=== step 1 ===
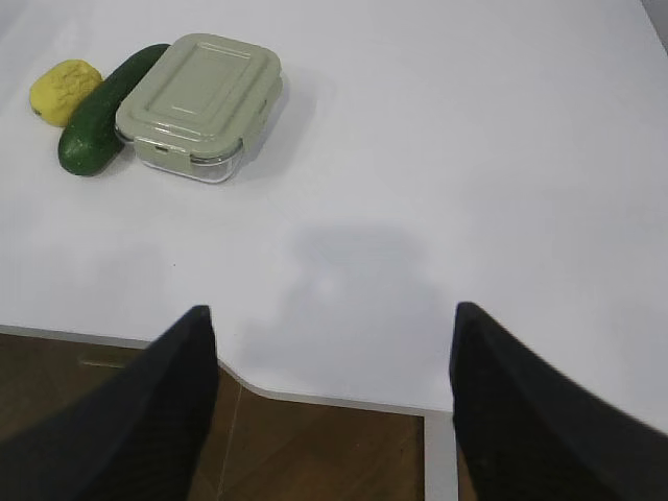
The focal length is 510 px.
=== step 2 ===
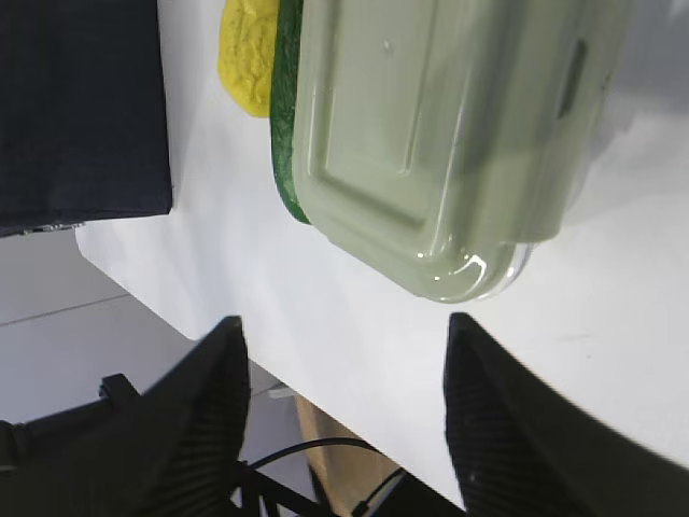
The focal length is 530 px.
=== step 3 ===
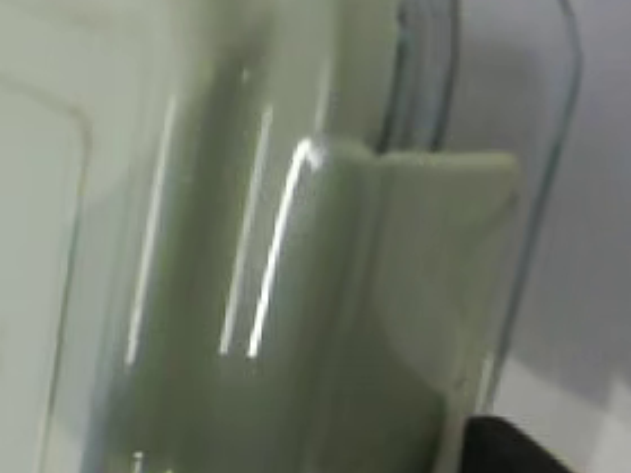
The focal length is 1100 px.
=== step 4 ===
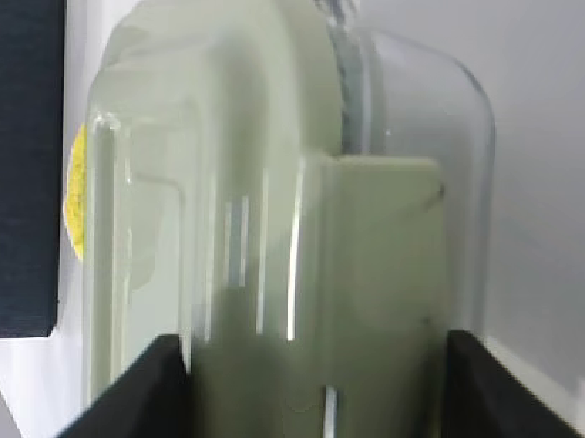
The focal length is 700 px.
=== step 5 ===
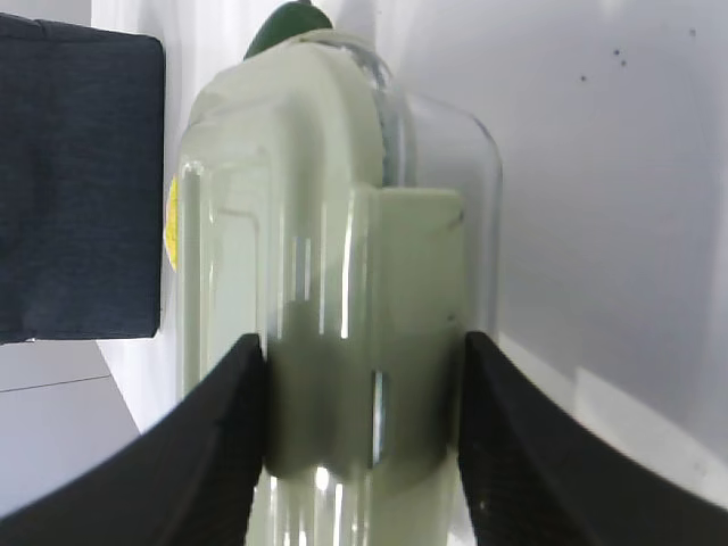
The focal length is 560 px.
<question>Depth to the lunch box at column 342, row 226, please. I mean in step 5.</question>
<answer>About 3.7 inches.</answer>
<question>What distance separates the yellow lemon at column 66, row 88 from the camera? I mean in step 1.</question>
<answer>About 17.0 inches.</answer>
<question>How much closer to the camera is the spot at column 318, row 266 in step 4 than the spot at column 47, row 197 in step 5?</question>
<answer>11.3 inches.</answer>
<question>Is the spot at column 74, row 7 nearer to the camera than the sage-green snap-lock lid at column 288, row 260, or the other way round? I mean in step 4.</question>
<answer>The sage-green snap-lock lid at column 288, row 260.</answer>
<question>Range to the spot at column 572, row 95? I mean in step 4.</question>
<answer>About 5.0 inches.</answer>
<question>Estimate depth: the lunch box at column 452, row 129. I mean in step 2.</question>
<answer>About 5.5 inches.</answer>
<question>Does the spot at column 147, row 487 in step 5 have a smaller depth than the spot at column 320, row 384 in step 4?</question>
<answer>Yes.</answer>
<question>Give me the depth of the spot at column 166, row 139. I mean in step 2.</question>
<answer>About 17.4 inches.</answer>
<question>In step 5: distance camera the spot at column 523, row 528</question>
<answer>About 3.0 inches.</answer>
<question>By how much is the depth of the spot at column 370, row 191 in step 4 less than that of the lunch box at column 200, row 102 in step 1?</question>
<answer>11.9 inches.</answer>
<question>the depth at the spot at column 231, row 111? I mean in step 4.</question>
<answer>About 4.1 inches.</answer>
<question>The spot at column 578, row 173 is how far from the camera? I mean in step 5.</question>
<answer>About 5.0 inches.</answer>
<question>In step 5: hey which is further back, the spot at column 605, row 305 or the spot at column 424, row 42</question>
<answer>The spot at column 424, row 42.</answer>
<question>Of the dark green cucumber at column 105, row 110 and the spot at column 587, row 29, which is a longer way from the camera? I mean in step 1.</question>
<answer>The spot at column 587, row 29.</answer>
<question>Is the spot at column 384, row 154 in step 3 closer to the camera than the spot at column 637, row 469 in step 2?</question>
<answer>No.</answer>
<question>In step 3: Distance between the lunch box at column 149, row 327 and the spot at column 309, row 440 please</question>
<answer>About 0.8 inches.</answer>
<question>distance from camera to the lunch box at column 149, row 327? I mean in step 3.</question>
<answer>About 4.3 inches.</answer>
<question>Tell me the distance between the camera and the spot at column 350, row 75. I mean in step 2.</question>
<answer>About 6.6 inches.</answer>
